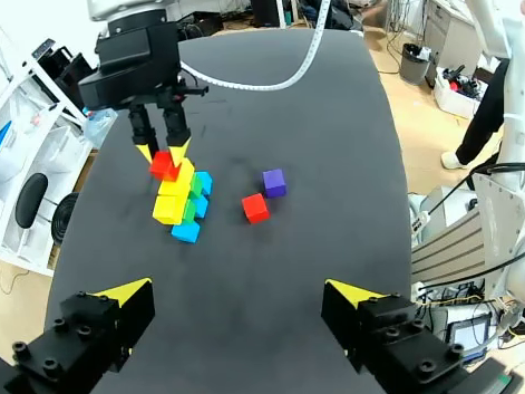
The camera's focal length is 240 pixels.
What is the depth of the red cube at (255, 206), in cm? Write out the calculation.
Actual span ≈ 4.1 cm
Edges: (251, 195), (260, 221)
Span in the image = √((260 - 251)² + (221 - 195)²) = 28 px
Depth = focal length · actual span / span in the image = 240 · 4.1 / 28 = 35.1 cm
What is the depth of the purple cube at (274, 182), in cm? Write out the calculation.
Actual span ≈ 4.2 cm
Edges: (272, 169), (277, 197)
Span in the image = √((277 - 272)² + (197 - 169)²) = 28 px
Depth = focal length · actual span / span in the image = 240 · 4.2 / 28 = 36.0 cm
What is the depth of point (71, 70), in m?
1.272
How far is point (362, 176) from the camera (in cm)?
34.7
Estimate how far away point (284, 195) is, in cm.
36.5
